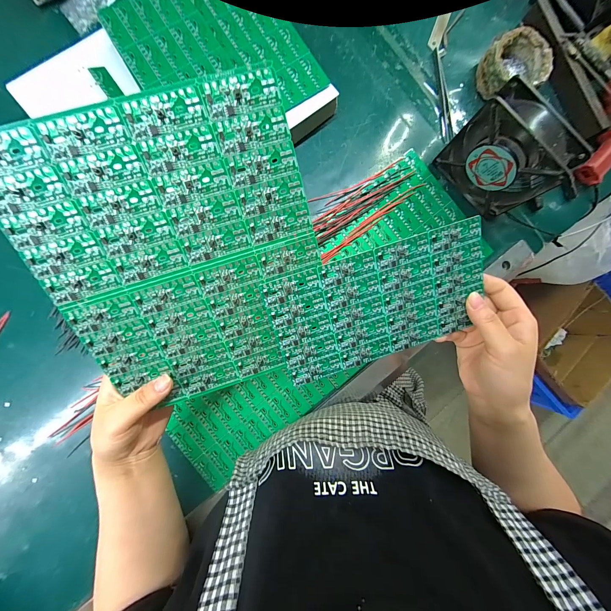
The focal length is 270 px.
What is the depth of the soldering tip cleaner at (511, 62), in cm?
38.7
